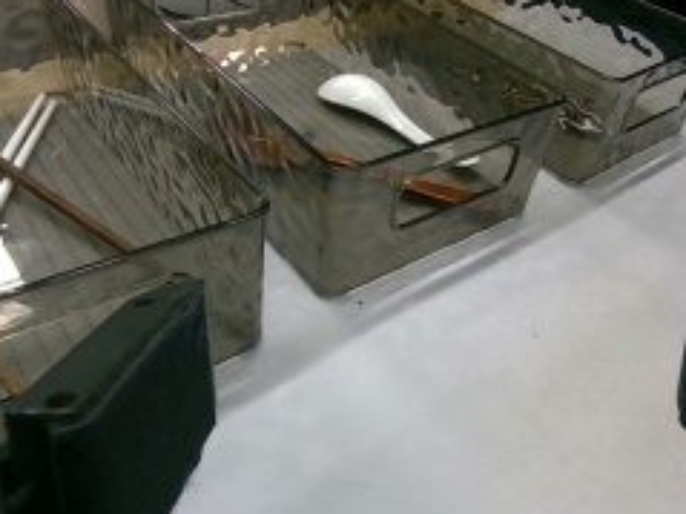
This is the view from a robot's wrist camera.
Input: In terms of depth, which comes first from the camera: pixel (73, 305) or pixel (256, 70)?
Output: pixel (73, 305)
Input: Quick one: pixel (391, 18) or pixel (538, 460), which is farther out from the camera?
Output: pixel (391, 18)
Input: Please report the distance between the lens and pixel (90, 426). Give it in cm.
Output: 6.3
Input: Give an estimate of the distance between pixel (256, 70) and pixel (142, 7). Give it in cm.
Output: 12.0
Input: What is the depth value of pixel (446, 222)? Give it in cm.
Output: 32.2
Input: Along the viewing direction, how far away is pixel (142, 7)? Give it in cm.
Output: 36.4
Input: How much distance lies between pixel (90, 426) and pixel (73, 305), point to point? Give it in cm.
Output: 15.3
